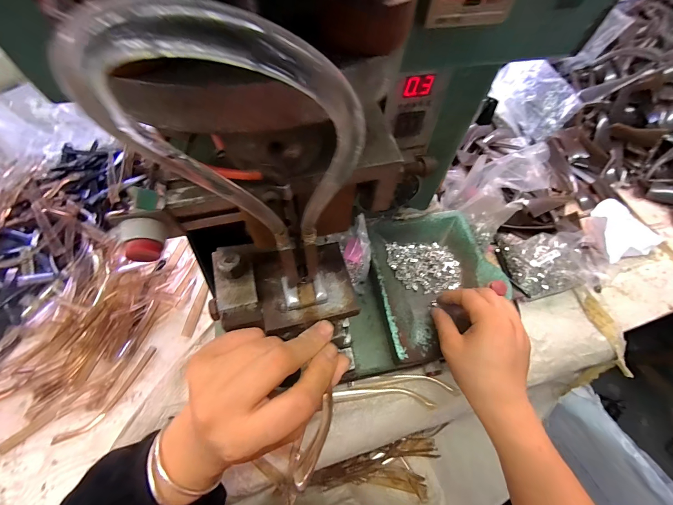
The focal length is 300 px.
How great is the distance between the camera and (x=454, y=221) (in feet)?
1.436

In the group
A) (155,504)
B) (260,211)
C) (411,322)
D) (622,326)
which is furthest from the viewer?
(622,326)

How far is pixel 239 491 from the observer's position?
32.8 cm

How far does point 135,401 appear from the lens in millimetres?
373

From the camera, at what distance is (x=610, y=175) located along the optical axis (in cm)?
61.8

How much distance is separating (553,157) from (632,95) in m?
0.215

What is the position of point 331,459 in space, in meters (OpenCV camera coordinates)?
(-0.006, 0.239, 0.345)

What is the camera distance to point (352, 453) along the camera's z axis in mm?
353

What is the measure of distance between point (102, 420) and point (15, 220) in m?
0.324

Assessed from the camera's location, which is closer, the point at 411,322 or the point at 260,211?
the point at 260,211

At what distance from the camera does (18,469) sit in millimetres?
330

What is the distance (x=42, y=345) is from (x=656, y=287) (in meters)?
0.945

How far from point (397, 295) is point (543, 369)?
233mm

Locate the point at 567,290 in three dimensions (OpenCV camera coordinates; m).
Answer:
(0.365, 0.060, 0.471)

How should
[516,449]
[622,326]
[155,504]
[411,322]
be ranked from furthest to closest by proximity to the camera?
[622,326]
[411,322]
[516,449]
[155,504]

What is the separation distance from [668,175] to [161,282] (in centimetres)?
104.0

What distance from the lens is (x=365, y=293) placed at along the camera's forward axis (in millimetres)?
405

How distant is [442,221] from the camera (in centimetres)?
43.7

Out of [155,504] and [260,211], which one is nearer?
[260,211]

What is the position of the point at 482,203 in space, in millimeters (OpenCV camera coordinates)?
(222, -75, 453)

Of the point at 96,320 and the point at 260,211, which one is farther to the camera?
the point at 96,320

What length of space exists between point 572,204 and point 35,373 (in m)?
0.906

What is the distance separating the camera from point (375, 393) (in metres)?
0.380
